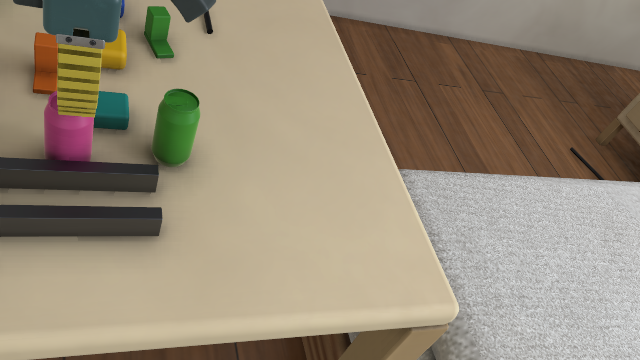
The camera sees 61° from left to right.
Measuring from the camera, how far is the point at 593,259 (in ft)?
3.61

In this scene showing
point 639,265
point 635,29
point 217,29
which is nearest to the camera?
point 217,29

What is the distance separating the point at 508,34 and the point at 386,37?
812 mm

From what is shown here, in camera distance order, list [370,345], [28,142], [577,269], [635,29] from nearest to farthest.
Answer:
[28,142] → [370,345] → [577,269] → [635,29]

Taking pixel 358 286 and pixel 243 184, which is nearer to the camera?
pixel 358 286

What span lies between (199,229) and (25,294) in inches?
7.04

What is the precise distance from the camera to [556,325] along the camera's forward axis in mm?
941

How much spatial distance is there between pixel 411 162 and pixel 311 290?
1568 millimetres

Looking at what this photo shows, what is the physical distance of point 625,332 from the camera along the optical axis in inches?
38.89

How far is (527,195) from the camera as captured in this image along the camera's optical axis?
3.841ft

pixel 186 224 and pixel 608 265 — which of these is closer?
pixel 186 224

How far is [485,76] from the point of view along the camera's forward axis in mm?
2804

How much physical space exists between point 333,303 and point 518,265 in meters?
0.55

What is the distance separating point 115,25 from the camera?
0.41 m

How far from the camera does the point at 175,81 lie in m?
0.75

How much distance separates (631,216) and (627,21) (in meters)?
2.48

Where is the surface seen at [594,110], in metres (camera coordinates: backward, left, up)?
(-2.970, -1.490, 0.377)

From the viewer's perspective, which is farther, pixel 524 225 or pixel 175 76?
pixel 524 225

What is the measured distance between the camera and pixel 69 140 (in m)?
0.55

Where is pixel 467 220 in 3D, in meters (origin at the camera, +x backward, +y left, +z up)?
(-1.048, -0.283, -0.078)

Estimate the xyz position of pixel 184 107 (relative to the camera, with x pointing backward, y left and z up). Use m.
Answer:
(-0.595, 0.147, 0.079)

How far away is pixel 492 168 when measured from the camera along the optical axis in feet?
7.45

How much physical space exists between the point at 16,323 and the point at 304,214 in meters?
0.32
